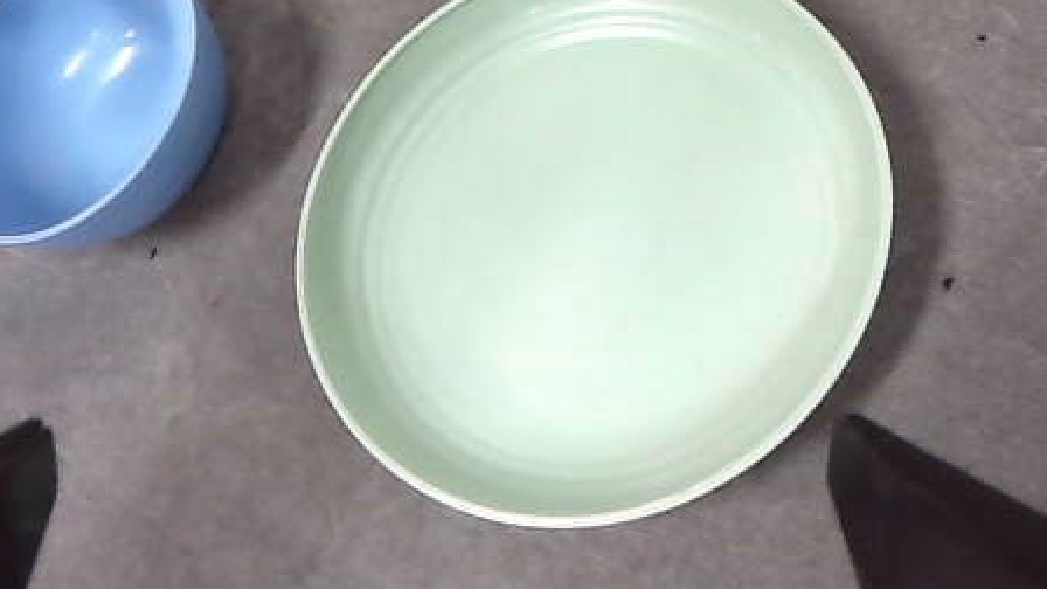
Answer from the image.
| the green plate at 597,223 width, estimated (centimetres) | 19.6 |
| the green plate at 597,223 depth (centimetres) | 36.1 |
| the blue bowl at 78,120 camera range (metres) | 0.479 |
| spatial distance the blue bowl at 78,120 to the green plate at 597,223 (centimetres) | 25.2 |
